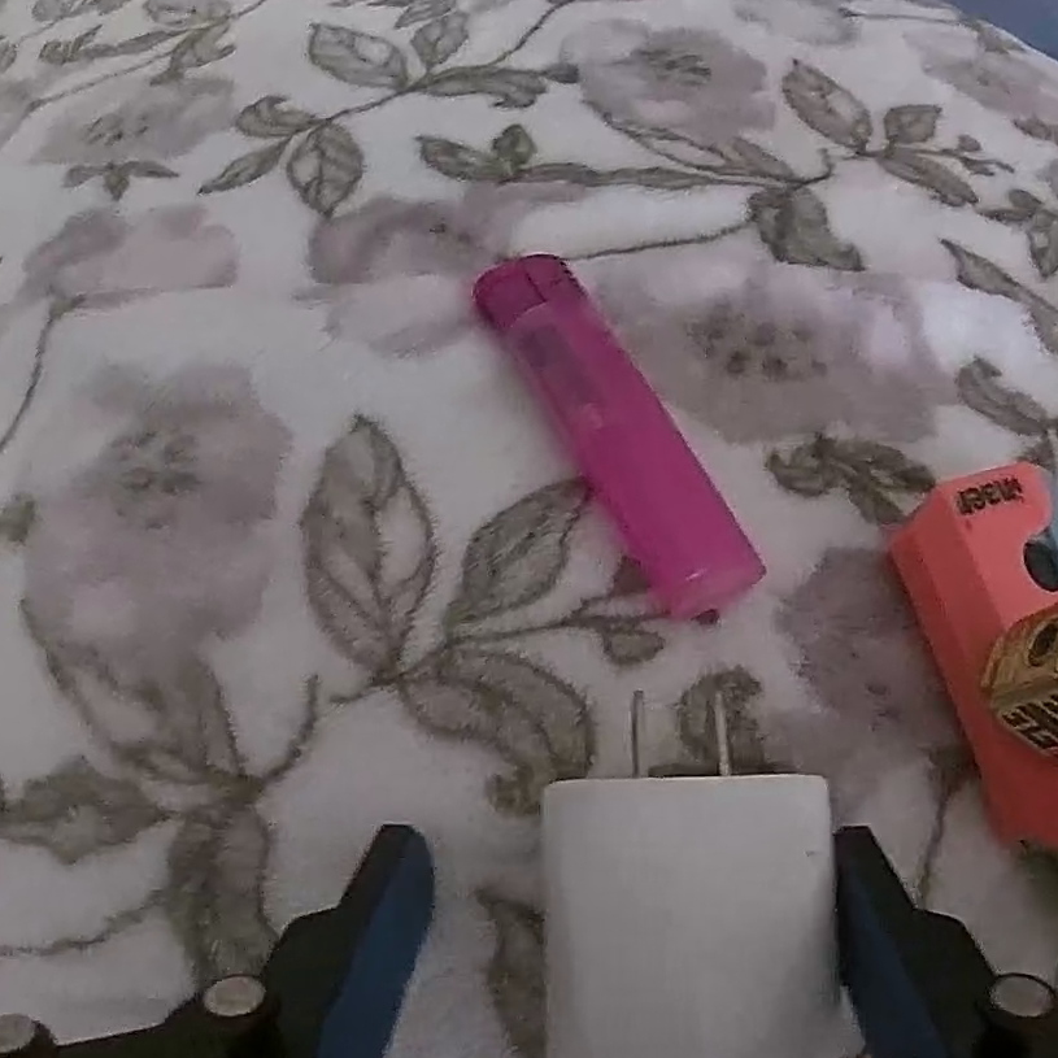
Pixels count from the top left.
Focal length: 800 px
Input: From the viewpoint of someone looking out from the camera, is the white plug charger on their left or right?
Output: right
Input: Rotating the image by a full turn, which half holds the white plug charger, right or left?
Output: right
